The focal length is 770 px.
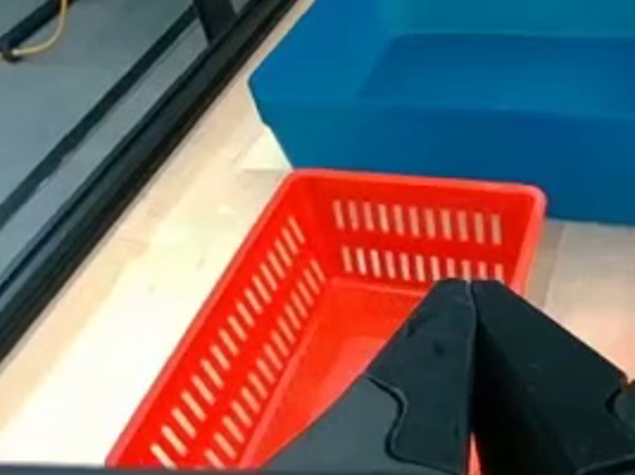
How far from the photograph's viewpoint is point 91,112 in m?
2.30

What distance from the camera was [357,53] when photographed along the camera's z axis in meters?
0.47

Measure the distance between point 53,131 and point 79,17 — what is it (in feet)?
2.57

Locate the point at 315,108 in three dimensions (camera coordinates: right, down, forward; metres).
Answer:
(0.000, -0.062, 0.364)

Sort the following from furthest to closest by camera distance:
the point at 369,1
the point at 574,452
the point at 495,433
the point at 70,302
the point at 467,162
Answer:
1. the point at 369,1
2. the point at 70,302
3. the point at 467,162
4. the point at 495,433
5. the point at 574,452

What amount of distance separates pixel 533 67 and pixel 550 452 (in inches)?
16.63

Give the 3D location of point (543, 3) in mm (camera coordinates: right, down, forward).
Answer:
(142, -147, 463)

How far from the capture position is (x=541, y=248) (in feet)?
1.15

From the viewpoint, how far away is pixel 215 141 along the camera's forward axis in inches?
18.84

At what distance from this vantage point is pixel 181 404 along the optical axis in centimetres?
27.8

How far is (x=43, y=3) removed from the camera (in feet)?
9.85

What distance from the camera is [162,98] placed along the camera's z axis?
1.628ft

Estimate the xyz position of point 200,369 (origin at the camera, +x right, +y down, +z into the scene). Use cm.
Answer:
(-4.1, 4.7, 28.6)

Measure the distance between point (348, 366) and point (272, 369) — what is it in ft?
0.10

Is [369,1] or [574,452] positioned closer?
[574,452]

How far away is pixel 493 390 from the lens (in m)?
0.09

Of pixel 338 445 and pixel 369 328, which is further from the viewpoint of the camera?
pixel 369 328

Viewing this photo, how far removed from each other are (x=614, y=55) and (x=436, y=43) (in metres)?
0.12

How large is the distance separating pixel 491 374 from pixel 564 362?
0.01 metres

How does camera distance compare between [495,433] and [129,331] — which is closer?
[495,433]

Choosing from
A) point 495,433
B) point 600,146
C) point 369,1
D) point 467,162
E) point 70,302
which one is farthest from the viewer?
point 369,1

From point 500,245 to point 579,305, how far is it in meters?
0.05

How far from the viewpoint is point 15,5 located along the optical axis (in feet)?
10.05
